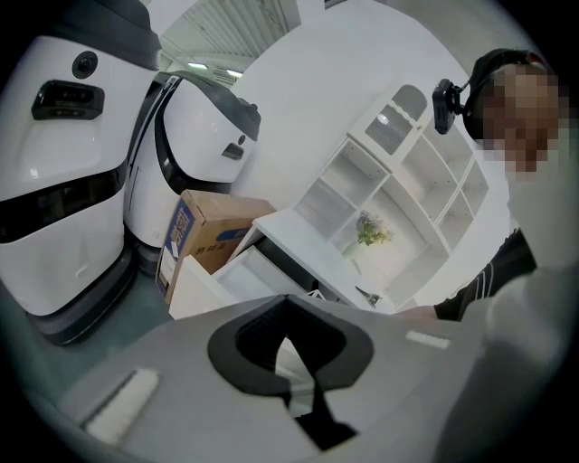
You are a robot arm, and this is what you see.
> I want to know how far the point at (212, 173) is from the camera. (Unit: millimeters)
572 millimeters.
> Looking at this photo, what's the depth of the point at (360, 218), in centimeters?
73.5 centimeters.
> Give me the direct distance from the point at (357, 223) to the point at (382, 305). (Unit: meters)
0.463 meters.
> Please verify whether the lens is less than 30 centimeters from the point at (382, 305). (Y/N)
N.
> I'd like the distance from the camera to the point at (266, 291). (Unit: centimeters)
46.0 centimeters.
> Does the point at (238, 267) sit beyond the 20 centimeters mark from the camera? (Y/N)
Y.
